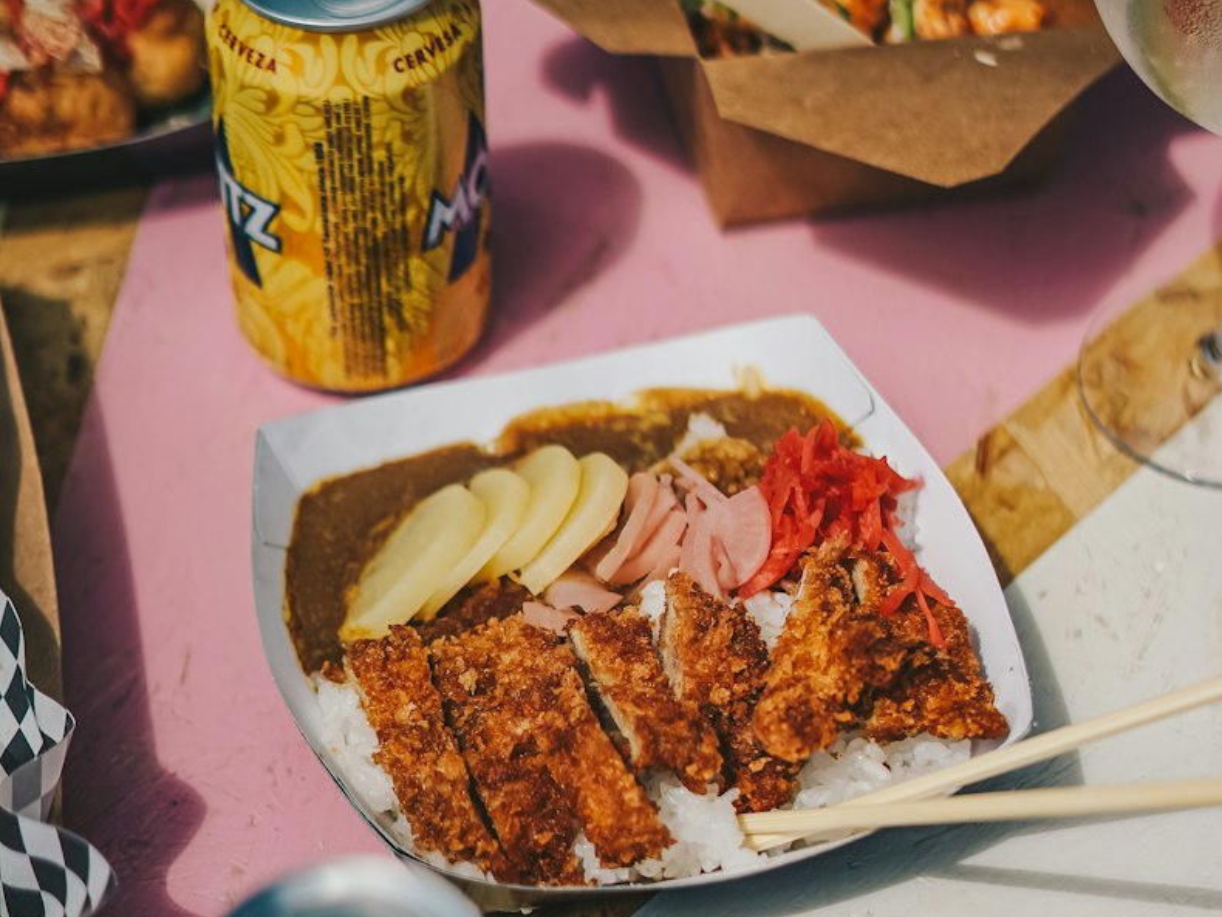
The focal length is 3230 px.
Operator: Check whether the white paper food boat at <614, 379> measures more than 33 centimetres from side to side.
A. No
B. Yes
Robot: A.
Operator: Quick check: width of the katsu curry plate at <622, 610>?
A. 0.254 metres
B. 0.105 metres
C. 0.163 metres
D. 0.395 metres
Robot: C.
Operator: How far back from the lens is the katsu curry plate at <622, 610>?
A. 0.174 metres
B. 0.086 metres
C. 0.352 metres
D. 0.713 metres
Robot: D.
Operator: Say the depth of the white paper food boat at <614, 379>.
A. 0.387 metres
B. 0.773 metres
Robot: B.
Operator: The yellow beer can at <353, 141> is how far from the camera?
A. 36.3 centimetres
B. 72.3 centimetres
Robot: B.
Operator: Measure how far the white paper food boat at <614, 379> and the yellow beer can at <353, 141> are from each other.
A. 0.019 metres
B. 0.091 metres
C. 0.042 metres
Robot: B.
